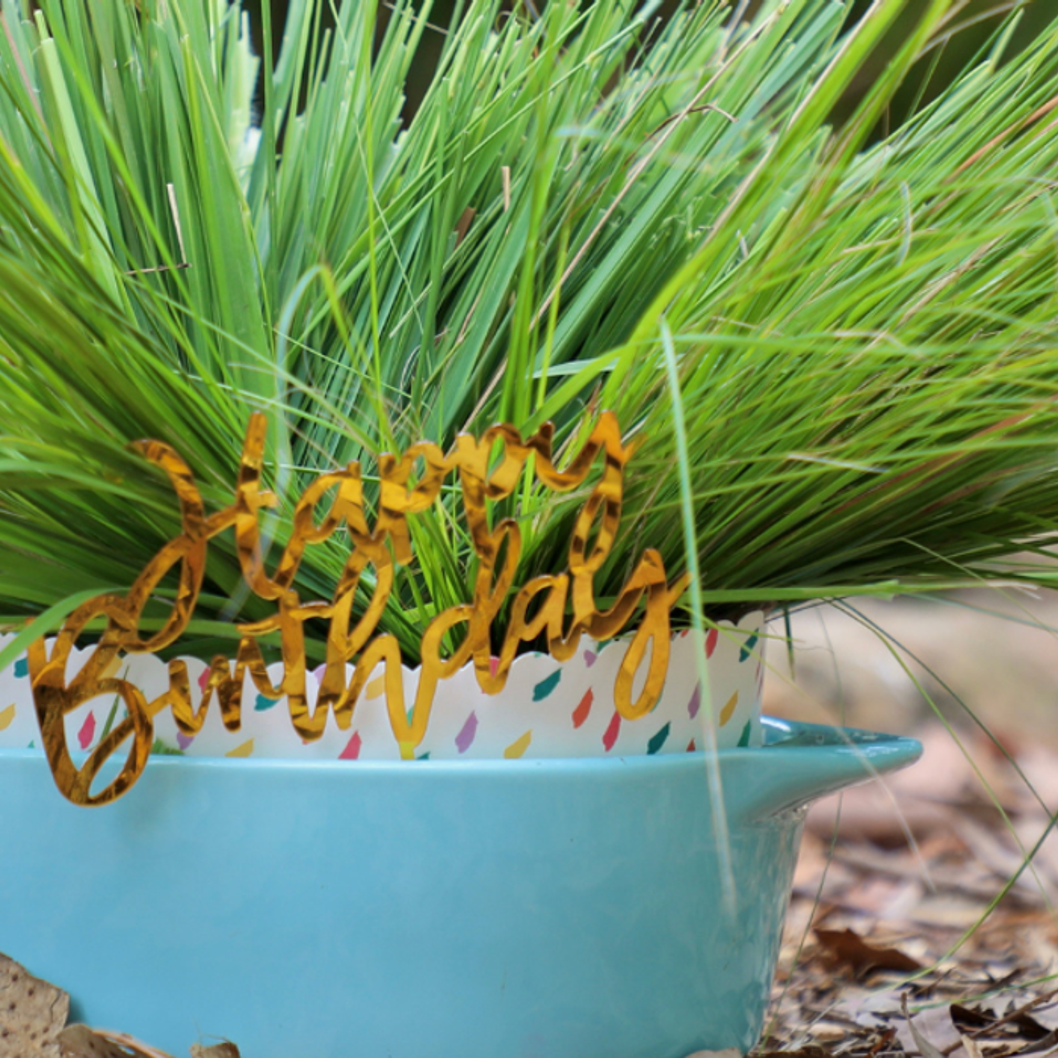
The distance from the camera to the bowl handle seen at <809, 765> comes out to 507 mm.
